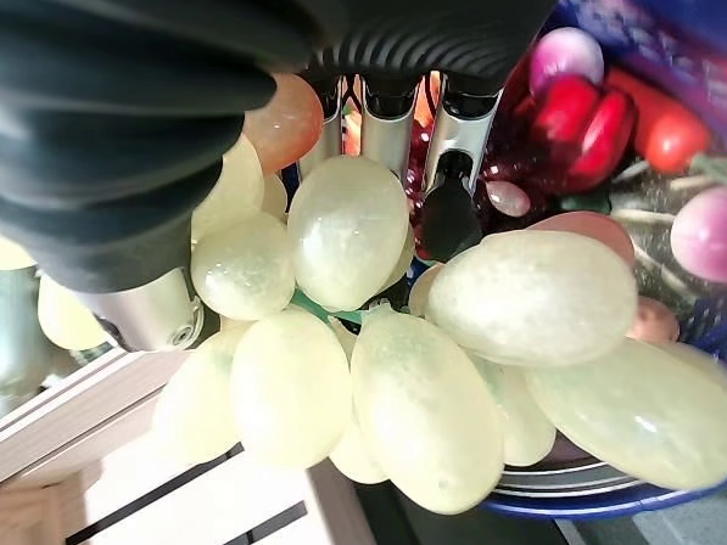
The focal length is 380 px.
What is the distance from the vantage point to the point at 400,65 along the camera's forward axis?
3.01 inches

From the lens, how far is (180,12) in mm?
41

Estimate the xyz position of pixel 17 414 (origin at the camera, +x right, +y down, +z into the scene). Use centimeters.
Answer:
(-26.8, 11.0, 29.0)

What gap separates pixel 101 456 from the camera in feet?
1.327

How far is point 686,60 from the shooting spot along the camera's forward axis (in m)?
0.241

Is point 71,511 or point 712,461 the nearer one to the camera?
point 712,461

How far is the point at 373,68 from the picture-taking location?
7.7 centimetres

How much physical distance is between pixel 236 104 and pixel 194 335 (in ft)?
0.174

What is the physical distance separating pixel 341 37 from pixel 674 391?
7.7cm

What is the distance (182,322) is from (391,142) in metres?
0.093

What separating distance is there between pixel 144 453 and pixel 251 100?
0.471m

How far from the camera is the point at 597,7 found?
0.934ft

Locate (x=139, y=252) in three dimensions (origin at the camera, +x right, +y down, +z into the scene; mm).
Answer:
(-33, -3, 56)

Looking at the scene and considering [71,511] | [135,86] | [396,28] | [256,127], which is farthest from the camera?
[71,511]

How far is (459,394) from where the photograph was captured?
0.070 metres

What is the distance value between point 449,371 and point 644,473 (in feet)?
0.118

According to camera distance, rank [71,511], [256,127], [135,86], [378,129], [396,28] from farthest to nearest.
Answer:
[71,511], [378,129], [256,127], [396,28], [135,86]

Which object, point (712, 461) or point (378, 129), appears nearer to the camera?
point (712, 461)

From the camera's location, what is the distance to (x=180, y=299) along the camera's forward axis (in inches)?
2.95

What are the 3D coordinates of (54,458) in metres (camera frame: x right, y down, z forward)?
(-0.290, 0.174, 0.352)

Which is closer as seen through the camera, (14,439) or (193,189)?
(193,189)

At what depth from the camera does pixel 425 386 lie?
0.070 m
